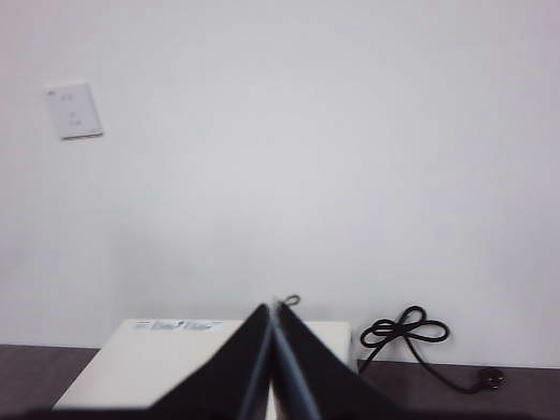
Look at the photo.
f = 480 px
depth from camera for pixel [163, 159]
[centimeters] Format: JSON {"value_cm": 85.0}
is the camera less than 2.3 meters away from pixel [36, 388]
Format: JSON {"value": true}
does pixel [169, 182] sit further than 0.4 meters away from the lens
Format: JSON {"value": true}
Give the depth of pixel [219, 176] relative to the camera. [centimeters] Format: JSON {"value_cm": 83.7}
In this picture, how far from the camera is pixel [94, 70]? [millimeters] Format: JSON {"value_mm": 816}
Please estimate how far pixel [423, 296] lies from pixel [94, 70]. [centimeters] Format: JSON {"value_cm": 67.6}
